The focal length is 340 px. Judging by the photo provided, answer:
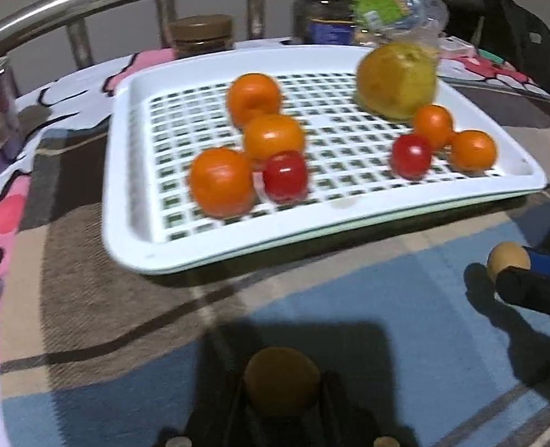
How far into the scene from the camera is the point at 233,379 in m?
0.106

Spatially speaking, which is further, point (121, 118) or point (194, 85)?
point (194, 85)

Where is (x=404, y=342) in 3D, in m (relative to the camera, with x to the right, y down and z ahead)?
(0.066, 0.058, 0.152)

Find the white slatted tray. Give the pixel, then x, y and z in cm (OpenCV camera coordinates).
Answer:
(121, 163), at (-9.3, -4.0, 19.0)

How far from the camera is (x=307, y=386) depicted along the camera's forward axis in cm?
10.1

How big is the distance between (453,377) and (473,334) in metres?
0.031

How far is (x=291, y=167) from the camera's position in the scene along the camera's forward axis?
0.592ft

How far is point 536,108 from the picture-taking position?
0.412m

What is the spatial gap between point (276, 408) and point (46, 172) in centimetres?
26.7

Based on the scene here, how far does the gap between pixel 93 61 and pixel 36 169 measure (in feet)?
1.048

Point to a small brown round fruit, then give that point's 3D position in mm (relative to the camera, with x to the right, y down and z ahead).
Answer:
(282, 374), at (3, 49, 101)

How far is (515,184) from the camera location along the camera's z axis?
19.4 cm

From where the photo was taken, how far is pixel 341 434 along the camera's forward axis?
0.246ft

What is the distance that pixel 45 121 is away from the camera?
0.322 m

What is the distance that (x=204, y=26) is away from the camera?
321 mm

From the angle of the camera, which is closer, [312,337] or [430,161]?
[312,337]

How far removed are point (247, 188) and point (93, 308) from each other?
0.340 feet

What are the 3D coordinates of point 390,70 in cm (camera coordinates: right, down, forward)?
(8.9, -12.6, 23.9)

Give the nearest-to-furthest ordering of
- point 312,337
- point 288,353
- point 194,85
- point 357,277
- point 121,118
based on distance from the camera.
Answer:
point 288,353 → point 312,337 → point 357,277 → point 121,118 → point 194,85
